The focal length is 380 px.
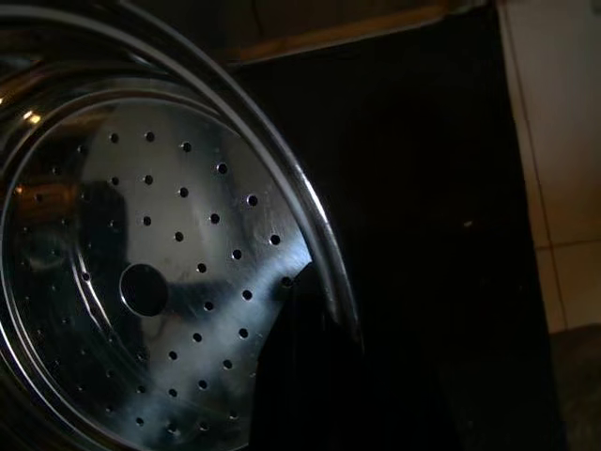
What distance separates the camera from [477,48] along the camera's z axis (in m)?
0.548

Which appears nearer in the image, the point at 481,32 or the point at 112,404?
the point at 112,404

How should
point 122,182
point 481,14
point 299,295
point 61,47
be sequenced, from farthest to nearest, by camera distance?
point 481,14 → point 122,182 → point 61,47 → point 299,295

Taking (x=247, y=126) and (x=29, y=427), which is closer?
(x=247, y=126)

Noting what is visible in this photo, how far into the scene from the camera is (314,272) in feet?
0.305

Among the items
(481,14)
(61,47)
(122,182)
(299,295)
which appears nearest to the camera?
(299,295)

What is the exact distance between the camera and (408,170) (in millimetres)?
553

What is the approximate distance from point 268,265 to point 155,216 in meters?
0.061

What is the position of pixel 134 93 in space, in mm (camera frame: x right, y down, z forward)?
(-72, -55, 161)

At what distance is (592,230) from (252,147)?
633 millimetres

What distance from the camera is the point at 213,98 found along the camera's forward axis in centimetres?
9.5

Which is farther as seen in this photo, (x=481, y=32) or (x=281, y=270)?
(x=481, y=32)

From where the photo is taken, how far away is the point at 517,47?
0.542m

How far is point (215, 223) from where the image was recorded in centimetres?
17.0

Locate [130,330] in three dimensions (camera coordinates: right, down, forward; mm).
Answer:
(-90, 59, 196)

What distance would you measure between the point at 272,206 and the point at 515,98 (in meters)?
0.538

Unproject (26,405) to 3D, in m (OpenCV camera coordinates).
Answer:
(-0.148, 0.101, 0.199)

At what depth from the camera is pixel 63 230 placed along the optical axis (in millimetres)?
195

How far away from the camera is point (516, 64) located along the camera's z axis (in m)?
0.544

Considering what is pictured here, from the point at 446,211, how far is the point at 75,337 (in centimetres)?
49.1

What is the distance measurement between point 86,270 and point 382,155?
44.5 centimetres

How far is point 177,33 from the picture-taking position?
0.306 feet

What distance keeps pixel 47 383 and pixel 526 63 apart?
664mm
